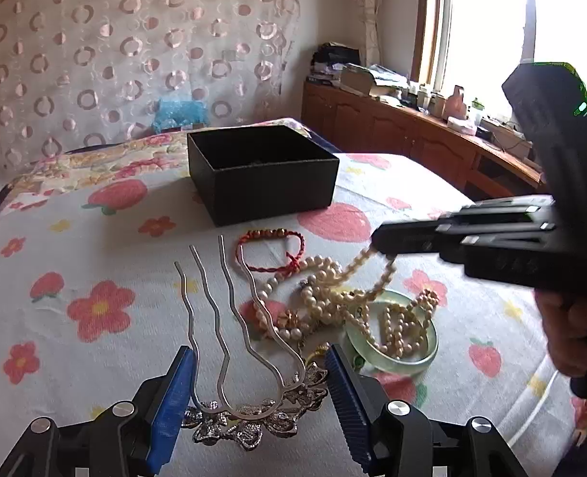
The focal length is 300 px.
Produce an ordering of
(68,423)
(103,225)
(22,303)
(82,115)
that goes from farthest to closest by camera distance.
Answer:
(82,115)
(103,225)
(22,303)
(68,423)

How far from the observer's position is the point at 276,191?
272 millimetres

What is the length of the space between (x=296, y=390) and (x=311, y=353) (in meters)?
0.07

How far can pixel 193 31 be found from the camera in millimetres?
1577

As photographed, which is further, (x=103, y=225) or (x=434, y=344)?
(x=103, y=225)

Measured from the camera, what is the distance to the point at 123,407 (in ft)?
0.20

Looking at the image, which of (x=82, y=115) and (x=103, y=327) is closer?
(x=103, y=327)

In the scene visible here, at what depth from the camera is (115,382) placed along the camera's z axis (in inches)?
5.22

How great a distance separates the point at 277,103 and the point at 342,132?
0.59 m

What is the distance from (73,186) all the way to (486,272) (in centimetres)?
121.0

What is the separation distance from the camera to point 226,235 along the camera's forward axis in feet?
0.85

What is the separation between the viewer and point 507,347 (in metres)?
0.19

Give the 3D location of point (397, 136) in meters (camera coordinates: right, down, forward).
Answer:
(0.595, -0.587, 1.542)

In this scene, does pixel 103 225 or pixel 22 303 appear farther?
pixel 103 225

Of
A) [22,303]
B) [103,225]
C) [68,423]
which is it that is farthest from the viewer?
[103,225]

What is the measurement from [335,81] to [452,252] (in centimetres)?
215.0

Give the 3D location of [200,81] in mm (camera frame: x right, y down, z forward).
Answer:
(-620, -1145, 1826)

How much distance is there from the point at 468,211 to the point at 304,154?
208 millimetres

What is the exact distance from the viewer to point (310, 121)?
7.403ft

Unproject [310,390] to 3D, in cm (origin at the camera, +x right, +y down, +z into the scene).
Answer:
(0.8, 5.8, 10.4)

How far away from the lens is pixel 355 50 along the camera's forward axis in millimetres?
1928

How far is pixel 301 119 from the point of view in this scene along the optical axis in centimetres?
235.1

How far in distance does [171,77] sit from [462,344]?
2171 millimetres
